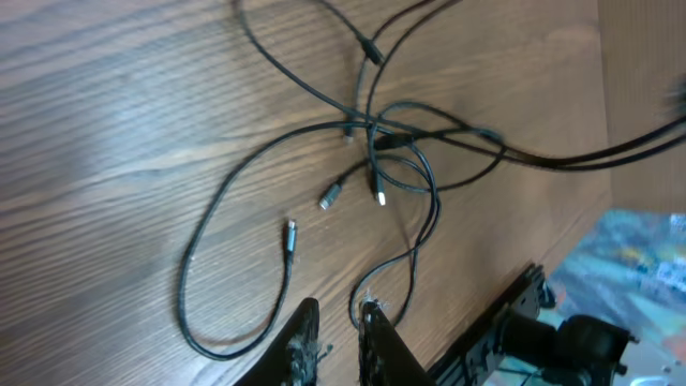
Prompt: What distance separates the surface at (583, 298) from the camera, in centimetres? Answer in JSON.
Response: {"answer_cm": 102.0}

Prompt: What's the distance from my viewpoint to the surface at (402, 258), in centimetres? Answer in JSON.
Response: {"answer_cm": 42.0}

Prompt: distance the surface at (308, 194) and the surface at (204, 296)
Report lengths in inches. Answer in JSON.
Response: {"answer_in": 5.0}

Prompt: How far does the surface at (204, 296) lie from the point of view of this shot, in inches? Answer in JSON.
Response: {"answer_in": 11.3}

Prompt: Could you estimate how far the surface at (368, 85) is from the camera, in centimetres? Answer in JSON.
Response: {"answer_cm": 37.5}

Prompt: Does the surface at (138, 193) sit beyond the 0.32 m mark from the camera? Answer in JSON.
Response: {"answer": false}

